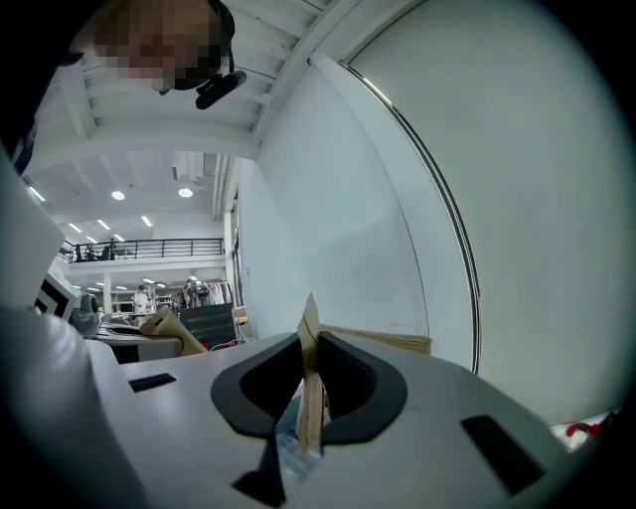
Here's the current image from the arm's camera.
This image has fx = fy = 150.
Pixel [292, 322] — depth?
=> Roughly 89.7 centimetres
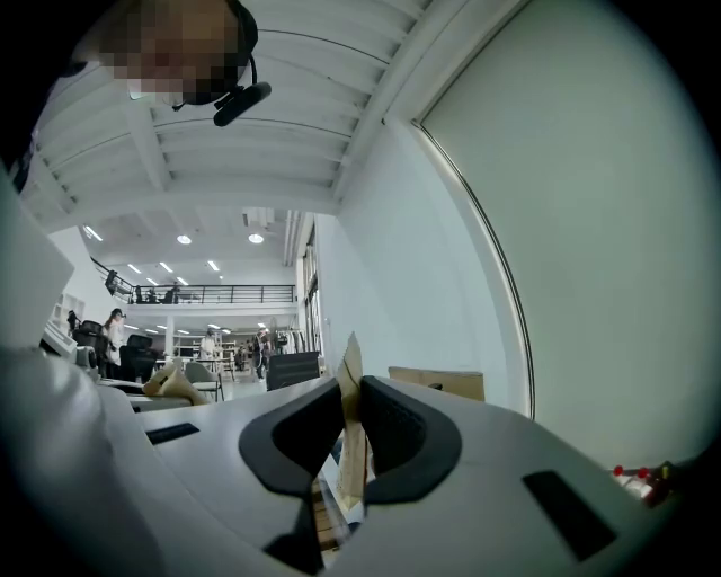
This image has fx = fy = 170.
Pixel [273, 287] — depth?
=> Roughly 506.8 centimetres
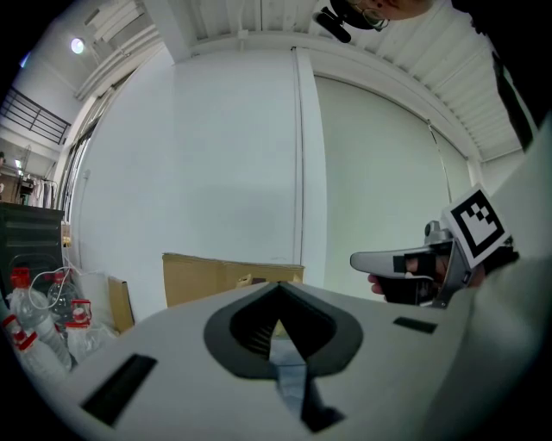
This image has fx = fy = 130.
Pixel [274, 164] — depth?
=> Roughly 53.3 centimetres
